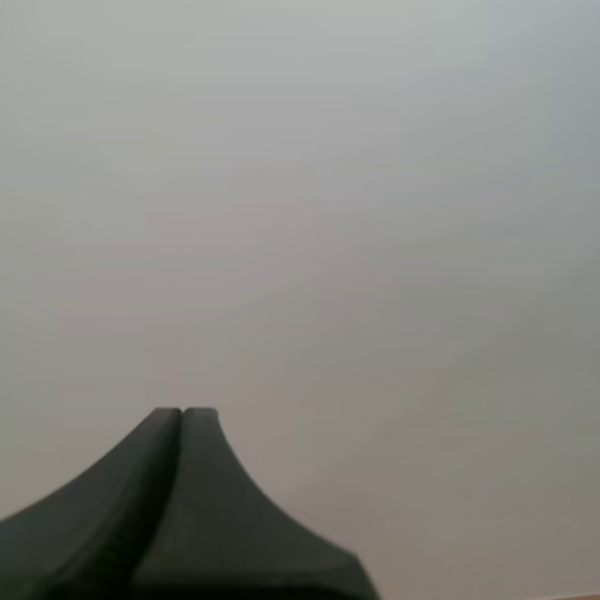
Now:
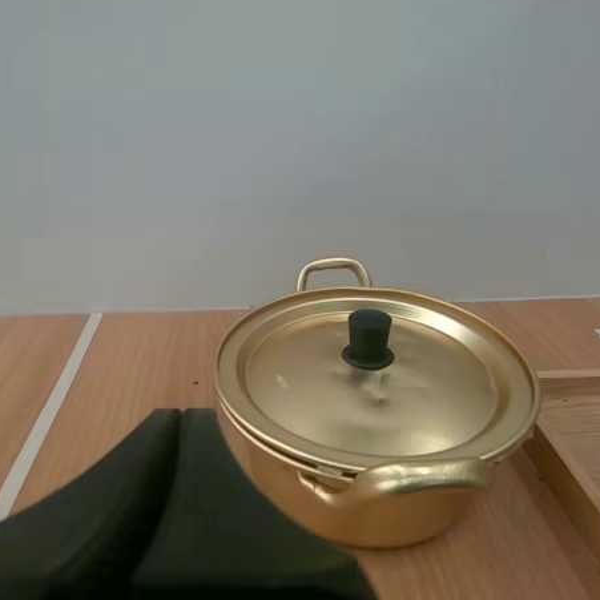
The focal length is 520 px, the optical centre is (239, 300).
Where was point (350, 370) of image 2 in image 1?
out of view
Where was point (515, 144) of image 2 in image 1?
[437, 486]
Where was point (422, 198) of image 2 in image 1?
[367, 532]
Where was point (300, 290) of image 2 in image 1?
out of view
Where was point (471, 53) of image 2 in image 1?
[389, 426]
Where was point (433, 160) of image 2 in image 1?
[371, 502]
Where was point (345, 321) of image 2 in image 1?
out of view
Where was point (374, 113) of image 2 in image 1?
[318, 472]
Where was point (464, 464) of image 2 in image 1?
out of view
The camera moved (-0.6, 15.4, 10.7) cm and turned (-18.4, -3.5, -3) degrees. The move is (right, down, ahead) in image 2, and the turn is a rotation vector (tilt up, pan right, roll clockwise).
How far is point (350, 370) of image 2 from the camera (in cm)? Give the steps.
Match in image 1: out of view, so can't triangulate
Estimated depth ≈ 27.3 cm
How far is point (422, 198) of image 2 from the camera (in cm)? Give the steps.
Match in image 1: (367, 532)
Lens distortion: small
Corrected for the turn = (367, 532) rotated by (18.4, 3.5, 3) degrees = (382, 360)
Disparity in y = 360 − 198 = 162 px
Pixels from centre = 360 − 300 = 60 px
Depth = (focal length × move down − pixels from centre × move ahead) / disparity = (520 × 15.4 − 60 × 10.7) / 162 = (8008 − 642) / 162 = 7366 / 162 = 45.5 cm
